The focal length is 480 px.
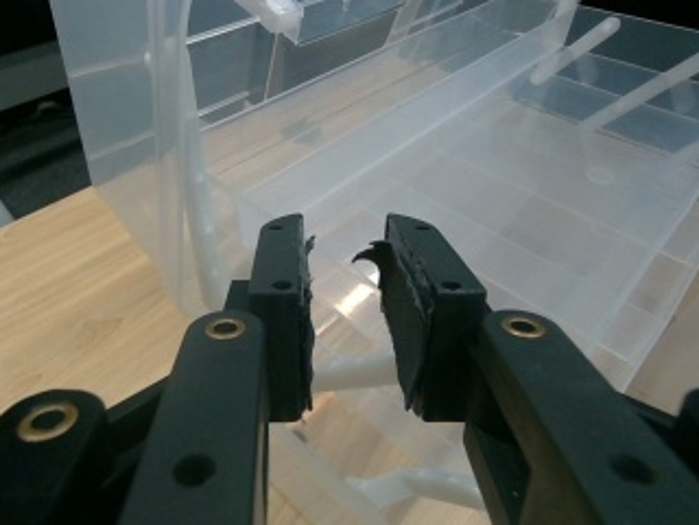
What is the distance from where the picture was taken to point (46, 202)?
1454 millimetres

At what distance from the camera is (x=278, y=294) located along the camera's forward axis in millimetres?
81

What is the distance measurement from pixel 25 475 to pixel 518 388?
2.39 inches

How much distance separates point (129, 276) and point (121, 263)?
0.065 ft

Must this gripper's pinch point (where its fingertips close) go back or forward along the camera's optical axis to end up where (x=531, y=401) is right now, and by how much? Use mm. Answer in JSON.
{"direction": "back", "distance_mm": 46}

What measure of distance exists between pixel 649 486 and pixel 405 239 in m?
0.06

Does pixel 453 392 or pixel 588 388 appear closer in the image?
pixel 588 388

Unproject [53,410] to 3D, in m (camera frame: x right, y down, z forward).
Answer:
(-0.038, 0.019, 0.058)

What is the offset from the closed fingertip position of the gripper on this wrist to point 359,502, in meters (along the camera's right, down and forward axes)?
(0.008, 0.094, 0.069)

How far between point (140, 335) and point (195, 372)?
0.31 metres

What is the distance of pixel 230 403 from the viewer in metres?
0.06

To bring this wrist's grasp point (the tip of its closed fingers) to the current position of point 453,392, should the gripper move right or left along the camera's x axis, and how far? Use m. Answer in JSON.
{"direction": "right", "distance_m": 0.023}

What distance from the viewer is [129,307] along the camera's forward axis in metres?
0.36

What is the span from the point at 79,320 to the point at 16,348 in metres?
0.05

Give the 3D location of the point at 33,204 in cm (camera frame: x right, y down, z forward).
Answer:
(-102.0, -18.7, 144.3)

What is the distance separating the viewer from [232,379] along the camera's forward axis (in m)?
0.06

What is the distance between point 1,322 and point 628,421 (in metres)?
0.41

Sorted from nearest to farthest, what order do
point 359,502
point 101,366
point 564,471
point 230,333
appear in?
point 564,471, point 230,333, point 359,502, point 101,366

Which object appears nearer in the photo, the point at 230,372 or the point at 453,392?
the point at 230,372

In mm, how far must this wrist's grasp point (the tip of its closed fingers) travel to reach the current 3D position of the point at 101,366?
286

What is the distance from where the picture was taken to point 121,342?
338mm

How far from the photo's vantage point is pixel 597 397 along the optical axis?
6.3 centimetres

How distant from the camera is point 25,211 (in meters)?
1.42

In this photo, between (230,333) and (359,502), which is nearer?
(230,333)

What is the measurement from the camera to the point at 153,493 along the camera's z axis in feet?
0.15

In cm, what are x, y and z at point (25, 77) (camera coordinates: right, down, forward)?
(-102.2, -58.2, 140.2)

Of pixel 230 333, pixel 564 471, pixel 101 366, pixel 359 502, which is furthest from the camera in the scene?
pixel 101 366
